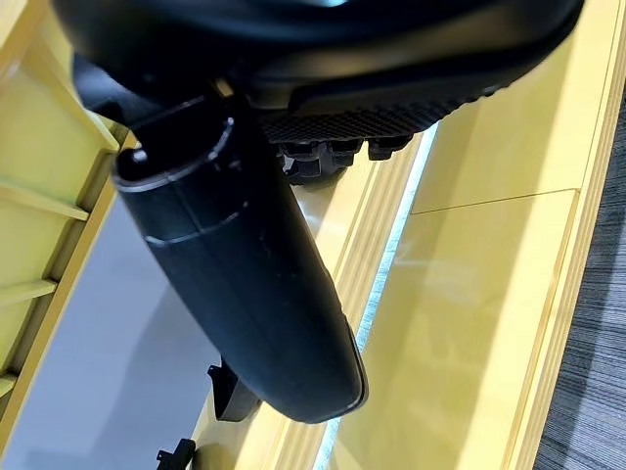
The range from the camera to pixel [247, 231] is 0.061 m.
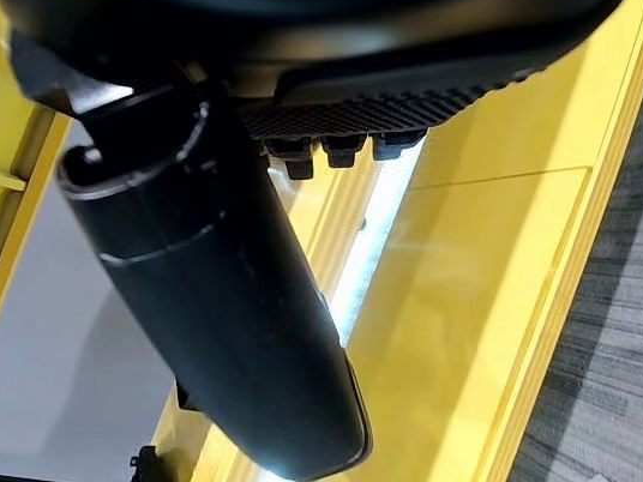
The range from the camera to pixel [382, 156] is 0.125 m.
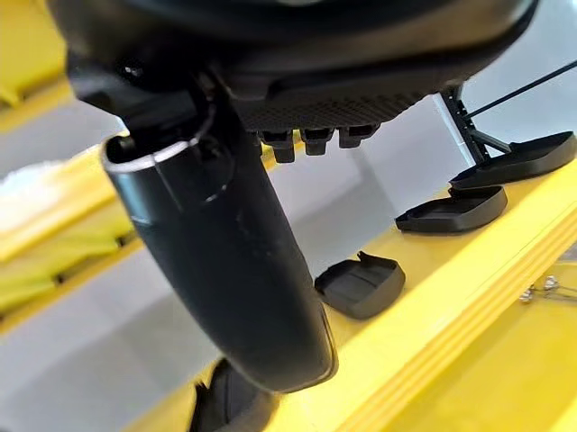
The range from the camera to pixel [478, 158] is 0.898 m.
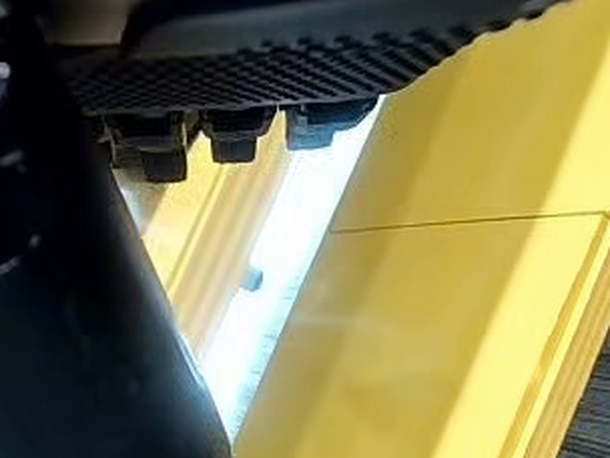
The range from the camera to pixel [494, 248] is 0.767 m.
